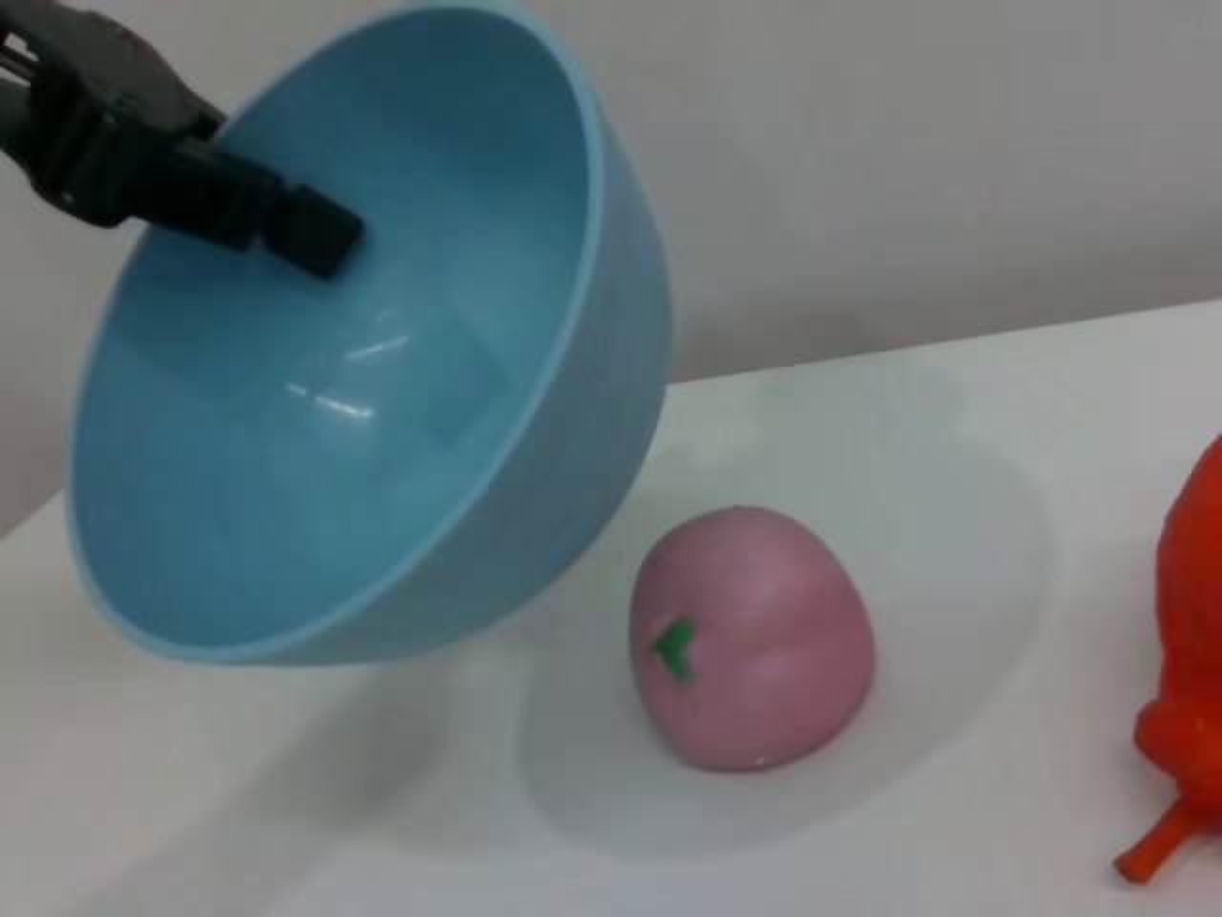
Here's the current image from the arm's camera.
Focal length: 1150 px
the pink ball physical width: 0.059 m
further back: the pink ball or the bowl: The bowl
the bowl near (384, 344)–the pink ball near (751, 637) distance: 0.140 m
